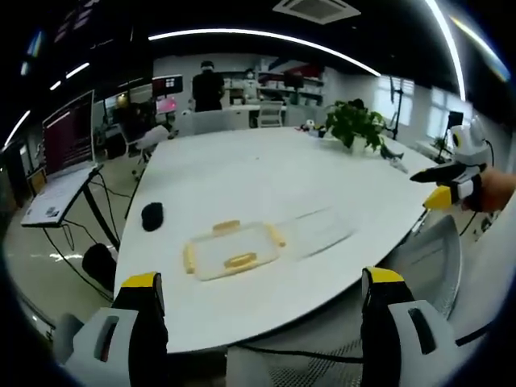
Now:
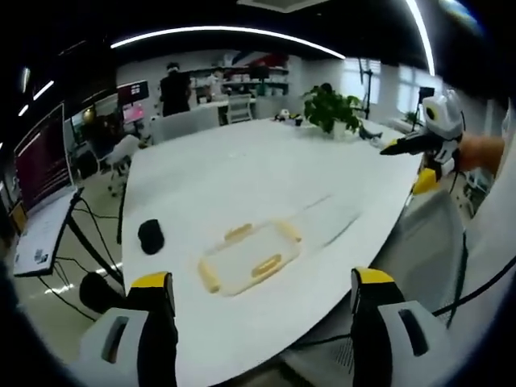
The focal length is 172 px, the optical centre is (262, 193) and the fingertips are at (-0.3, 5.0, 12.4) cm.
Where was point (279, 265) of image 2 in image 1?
[254, 263]
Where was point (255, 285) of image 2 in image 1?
[228, 276]
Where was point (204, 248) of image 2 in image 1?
[193, 235]
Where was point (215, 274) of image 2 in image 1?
[194, 258]
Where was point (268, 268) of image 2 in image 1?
[242, 263]
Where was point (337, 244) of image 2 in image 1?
[321, 257]
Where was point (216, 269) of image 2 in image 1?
[197, 254]
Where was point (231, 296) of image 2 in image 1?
[202, 281]
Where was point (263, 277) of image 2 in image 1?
[236, 271]
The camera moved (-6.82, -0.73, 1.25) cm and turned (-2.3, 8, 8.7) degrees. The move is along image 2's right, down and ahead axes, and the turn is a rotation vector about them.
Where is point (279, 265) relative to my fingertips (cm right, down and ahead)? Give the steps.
Same point in image 1: (254, 263)
Lens distortion: small
Corrected for the turn = (254, 263) rotated by (2.3, -8, -8.7) degrees = (240, 258)
Disparity in x = 240 - 279 = -39 px
Pixels from centre = 240 - 262 = -22 px
Depth = (focal length * move right - pixels from centre * move ahead) / disparity = (172 * (-6.82) - (-22) * 1.25) / (-39) = (-1173.04 - (-27.5)) / (-39) = -1145.54 / (-39) = 29.4 cm
Right of the camera ~ 3.1 cm
Down from the camera ~ 13.1 cm
From the fingertips = (right, down, depth) - fingertips = (3.1, 13.1, 29.4) - (-0.3, 5.0, 12.4) = (3.4, 8.1, 17.0) cm
Between the fingers? no
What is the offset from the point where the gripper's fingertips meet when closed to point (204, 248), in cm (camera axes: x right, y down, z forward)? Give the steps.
Same point in image 1: (193, 235)
Lens distortion: small
Corrected for the turn = (193, 235) rotated by (2.3, -8, -8.7) degrees = (172, 243)
Disparity in x = 172 - 204 = -32 px
Pixels from centre = 172 - 262 = -90 px
Depth = (focal length * move right - pixels from centre * move ahead) / disparity = (172 * (-6.82) - (-90) * 1.25) / (-32) = (-1173.04 - (-112.5)) / (-32) = -1060.54 / (-32) = 33.1 cm
Right of the camera ~ -12.1 cm
Down from the camera ~ 11.4 cm
From the fingertips = (right, down, depth) - fingertips = (-12.1, 11.4, 33.1) - (-0.3, 5.0, 12.4) = (-11.8, 6.4, 20.7) cm
Between the fingers? no
